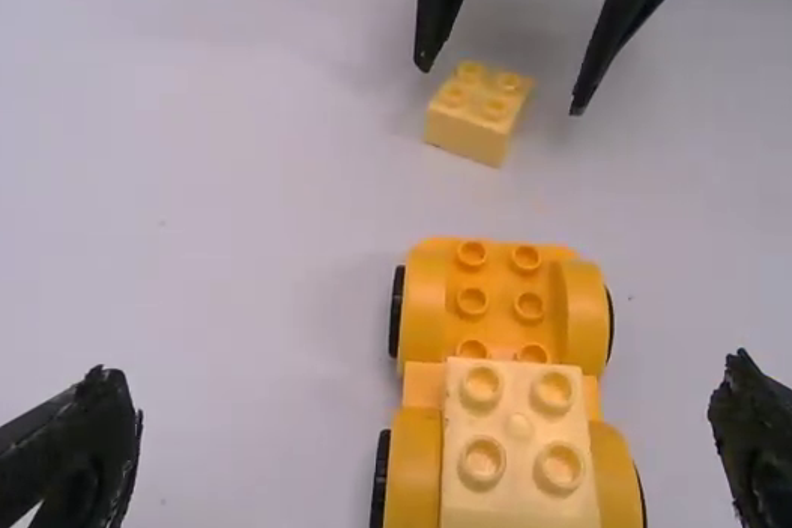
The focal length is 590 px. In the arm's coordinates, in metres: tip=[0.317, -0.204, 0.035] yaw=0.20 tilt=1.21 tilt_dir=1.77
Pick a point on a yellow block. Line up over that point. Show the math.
Yellow block: at (475, 109)
Spot straight below the gripper: (417, 480)
Gap right in the image ≈ 0.023 m
Gap up in the image ≈ 0.135 m
Image right, in the arm's axes = (cos(yaw), sin(yaw)) = (cos(0.20), sin(0.20)) = (0.980, 0.199)
Image up, in the arm's axes = (-sin(yaw), cos(yaw)) = (-0.199, 0.980)
Move = gap right · image right + gap up · image up = 0.023 · (0.980, 0.199) + 0.135 · (-0.199, 0.980) = (-0.004, 0.137) m
New position = tip + move = (0.317, -0.204) + (-0.004, 0.137) = (0.313, -0.067) m
Length of the move = √((-0.004)² + 0.137²) = 0.137 m
Lined up before the move (within 0.02 m)? 0.137 ≥ 0.02, so no
